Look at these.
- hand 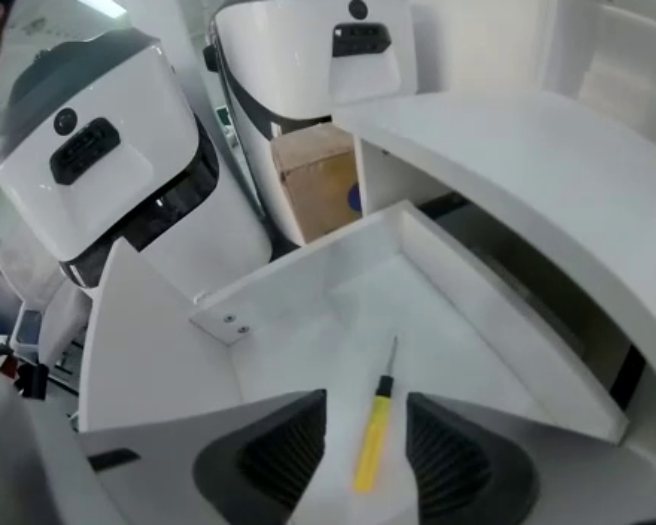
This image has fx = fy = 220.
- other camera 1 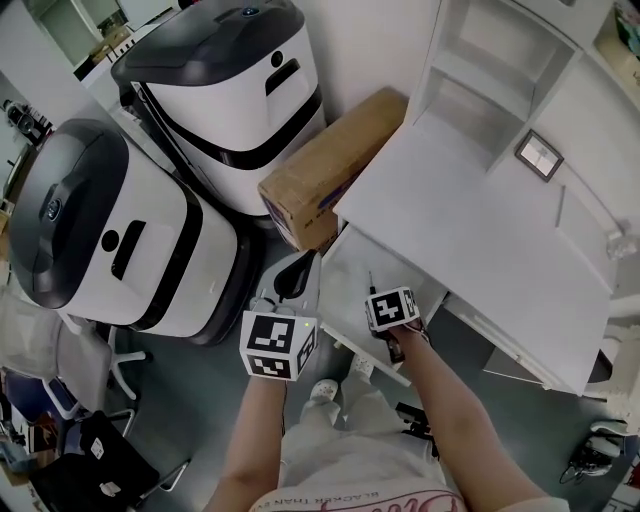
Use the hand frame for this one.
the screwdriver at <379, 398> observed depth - 193 mm.
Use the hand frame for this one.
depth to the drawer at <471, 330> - 218 mm.
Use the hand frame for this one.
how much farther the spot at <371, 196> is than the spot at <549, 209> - 194 mm.
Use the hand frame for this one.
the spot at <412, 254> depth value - 287 mm.
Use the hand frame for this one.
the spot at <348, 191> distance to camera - 377 mm.
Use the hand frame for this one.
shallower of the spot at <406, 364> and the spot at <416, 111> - The spot at <416, 111>.
